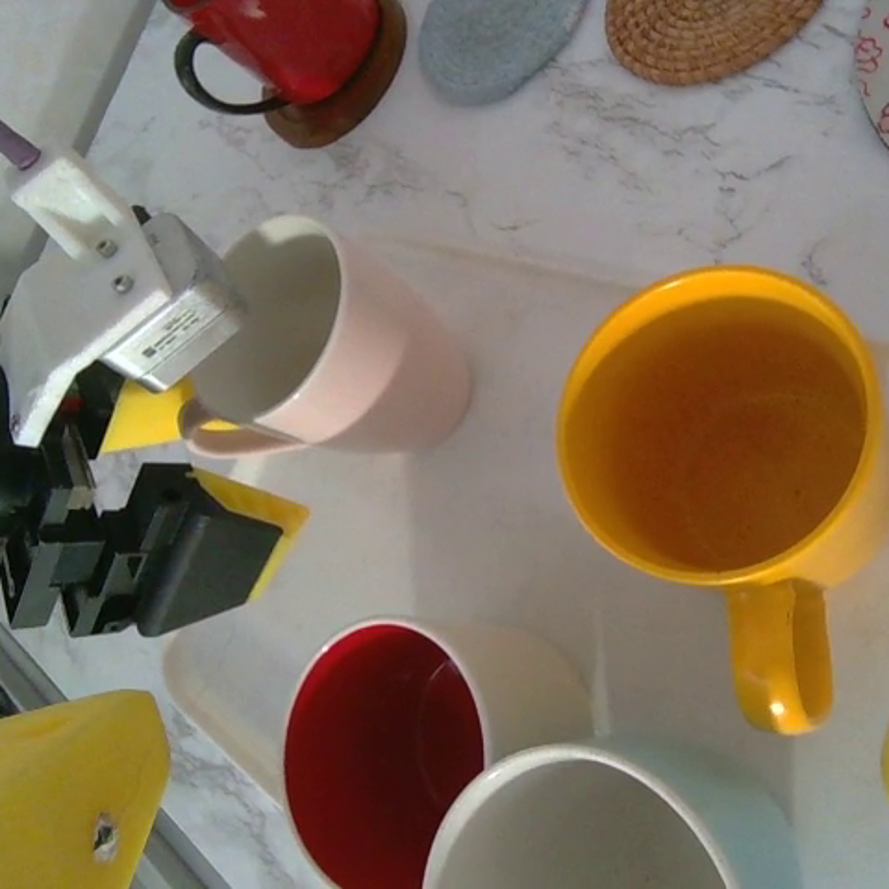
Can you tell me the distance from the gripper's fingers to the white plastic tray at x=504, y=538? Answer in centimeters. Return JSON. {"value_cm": 22.0}
